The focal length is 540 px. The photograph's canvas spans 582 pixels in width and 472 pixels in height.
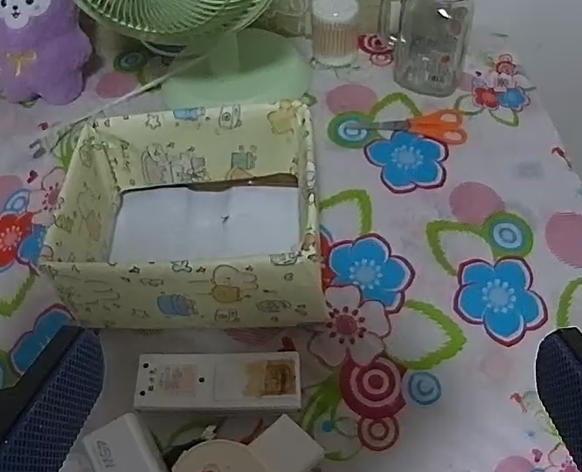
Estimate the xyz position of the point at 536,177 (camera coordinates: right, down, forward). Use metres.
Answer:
(0.246, -0.055, 0.499)

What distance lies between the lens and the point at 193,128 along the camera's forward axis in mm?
441

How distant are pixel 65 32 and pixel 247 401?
467 mm

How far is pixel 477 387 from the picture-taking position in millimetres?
379

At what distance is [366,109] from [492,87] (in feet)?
0.523

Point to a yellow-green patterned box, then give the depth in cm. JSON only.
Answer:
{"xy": [183, 274], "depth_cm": 34.9}

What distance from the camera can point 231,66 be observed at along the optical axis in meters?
0.581

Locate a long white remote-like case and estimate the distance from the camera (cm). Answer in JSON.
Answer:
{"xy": [218, 383], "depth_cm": 37.6}

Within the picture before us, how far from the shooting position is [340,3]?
57.9cm

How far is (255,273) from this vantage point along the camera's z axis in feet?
1.139

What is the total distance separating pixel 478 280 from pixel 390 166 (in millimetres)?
149

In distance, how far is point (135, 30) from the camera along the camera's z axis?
0.462 m

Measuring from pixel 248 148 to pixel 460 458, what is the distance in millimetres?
303

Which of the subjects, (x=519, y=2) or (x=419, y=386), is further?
(x=519, y=2)

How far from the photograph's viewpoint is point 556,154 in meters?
0.517

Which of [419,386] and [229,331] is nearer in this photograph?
[419,386]

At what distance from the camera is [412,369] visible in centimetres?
39.4

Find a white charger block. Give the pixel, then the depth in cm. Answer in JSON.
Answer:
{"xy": [117, 461], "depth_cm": 33.5}

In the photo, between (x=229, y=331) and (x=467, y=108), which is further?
(x=467, y=108)

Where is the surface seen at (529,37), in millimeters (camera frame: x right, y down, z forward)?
(340, -278, 676)
